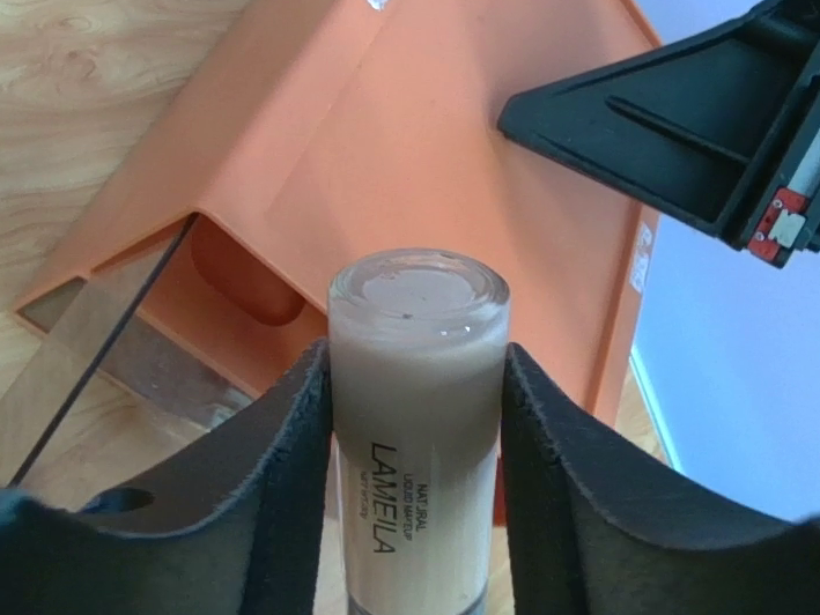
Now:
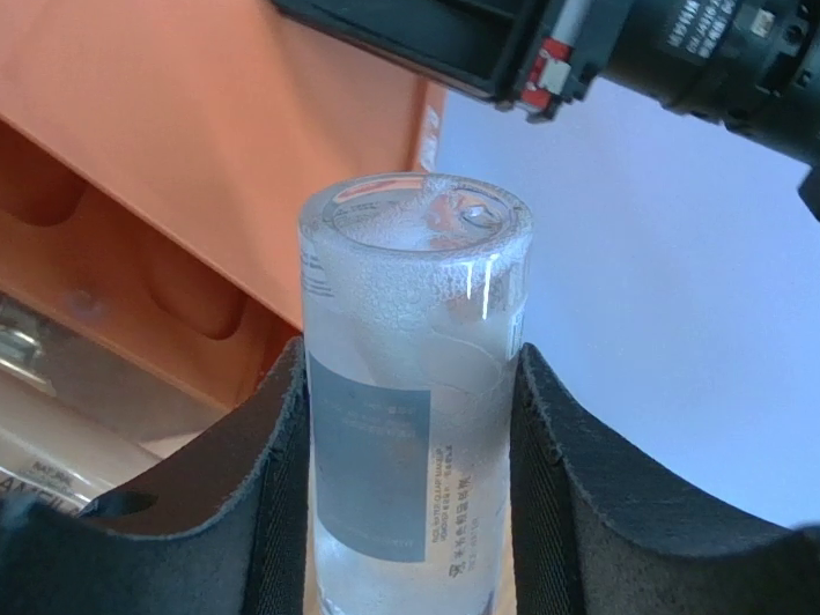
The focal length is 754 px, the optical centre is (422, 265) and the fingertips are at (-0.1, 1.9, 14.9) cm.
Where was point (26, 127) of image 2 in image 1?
[278, 267]
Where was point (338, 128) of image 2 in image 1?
[549, 247]
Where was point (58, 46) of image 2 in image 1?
[311, 188]
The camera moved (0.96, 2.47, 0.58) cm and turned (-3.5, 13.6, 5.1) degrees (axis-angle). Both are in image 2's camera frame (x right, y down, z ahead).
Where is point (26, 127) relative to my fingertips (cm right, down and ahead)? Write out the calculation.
Match in image 1: (278, 267)
Lens distortion: small
With the camera's turn undone = (278, 267) rotated by (3.5, -13.6, -5.1) degrees = (78, 241)
Shift in y = 241 - 127 = 114 px
Pixels from centre = 241 - 265 = -24 px
Depth = (focal length · move down - pixels from centre · move ahead) / shift = (754 · 2.47 - (-24) · 0.58) / 114 = (1862.38 - (-13.92)) / 114 = 1876.3 / 114 = 16.5 cm
Right of the camera = (x - centre x) · depth / focal length = (26 - 422) · 16.5 / 754 = -8.7 cm
Down from the camera = (y - centre y) · depth / focal length = (127 - 265) · 16.5 / 754 = -3.0 cm
From the fingertips = (right, down, depth) - fingertips = (-8.7, -3.0, 16.5) - (-0.1, 1.9, 14.9) = (-8.6, -4.9, 1.6) cm
Between the fingers? no
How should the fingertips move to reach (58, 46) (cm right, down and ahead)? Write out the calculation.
Match in image 1: (311, 188)
Lens distortion: small
With the camera's turn undone = (311, 188) rotated by (3.5, -13.6, -5.1) degrees = (107, 153)
Shift in y = 153 - 46 = 107 px
Pixels from centre = 153 - 265 = -112 px
Depth = (focal length · move down - pixels from centre · move ahead) / shift = (754 · 2.47 - (-112) · 0.58) / 107 = (1862.38 - (-64.96)) / 107 = 1927.34 / 107 = 18.0 cm
Right of the camera = (x - centre x) · depth / focal length = (58 - 422) · 18.0 / 754 = -8.7 cm
Down from the camera = (y - centre y) · depth / focal length = (46 - 265) · 18.0 / 754 = -5.2 cm
From the fingertips = (right, down, depth) - fingertips = (-8.7, -5.2, 18.0) - (-0.1, 1.9, 14.9) = (-8.6, -7.1, 3.1) cm
Between the fingers? no
